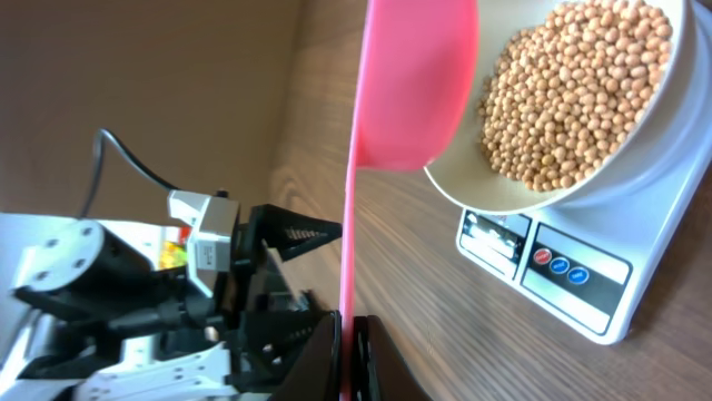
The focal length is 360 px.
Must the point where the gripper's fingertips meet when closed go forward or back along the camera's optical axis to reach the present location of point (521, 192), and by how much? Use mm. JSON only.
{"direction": "forward", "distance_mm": 152}

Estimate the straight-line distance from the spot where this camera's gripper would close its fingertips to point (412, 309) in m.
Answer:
0.351

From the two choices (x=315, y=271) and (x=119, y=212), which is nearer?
(x=315, y=271)

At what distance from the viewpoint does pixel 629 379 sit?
0.231 metres

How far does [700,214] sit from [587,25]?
5.14 inches

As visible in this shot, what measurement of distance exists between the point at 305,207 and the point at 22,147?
63.5 cm

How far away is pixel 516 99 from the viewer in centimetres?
25.1

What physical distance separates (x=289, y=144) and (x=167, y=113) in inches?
11.71

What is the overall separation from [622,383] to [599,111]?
0.176 metres

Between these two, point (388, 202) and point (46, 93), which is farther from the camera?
point (46, 93)

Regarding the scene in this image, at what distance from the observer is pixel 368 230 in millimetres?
524

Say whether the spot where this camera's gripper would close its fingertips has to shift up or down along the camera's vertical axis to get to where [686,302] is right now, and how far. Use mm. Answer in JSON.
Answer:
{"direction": "down", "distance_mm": 25}

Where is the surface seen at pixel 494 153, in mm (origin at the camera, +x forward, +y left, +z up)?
(272, -108, 35)

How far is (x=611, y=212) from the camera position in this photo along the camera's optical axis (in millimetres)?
226

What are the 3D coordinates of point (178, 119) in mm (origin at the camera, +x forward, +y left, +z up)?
(863, 418, 193)

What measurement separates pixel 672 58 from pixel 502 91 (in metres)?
0.129

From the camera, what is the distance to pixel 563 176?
23.2 centimetres

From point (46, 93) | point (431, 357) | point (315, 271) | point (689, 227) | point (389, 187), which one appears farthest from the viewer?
point (46, 93)

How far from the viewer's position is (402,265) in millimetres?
449

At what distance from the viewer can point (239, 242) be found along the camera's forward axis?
308 millimetres

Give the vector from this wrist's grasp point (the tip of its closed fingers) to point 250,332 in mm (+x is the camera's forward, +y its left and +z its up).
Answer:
(153, 70, -56)

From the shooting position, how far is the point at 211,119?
2.917ft

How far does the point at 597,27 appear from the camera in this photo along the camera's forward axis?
8.54 inches

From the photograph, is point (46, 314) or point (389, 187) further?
point (389, 187)

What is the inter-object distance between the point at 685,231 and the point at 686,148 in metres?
0.052

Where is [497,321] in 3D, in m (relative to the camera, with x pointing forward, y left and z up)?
(0.320, -0.130, -0.108)

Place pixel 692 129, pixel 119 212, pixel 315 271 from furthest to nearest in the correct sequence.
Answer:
pixel 119 212
pixel 315 271
pixel 692 129
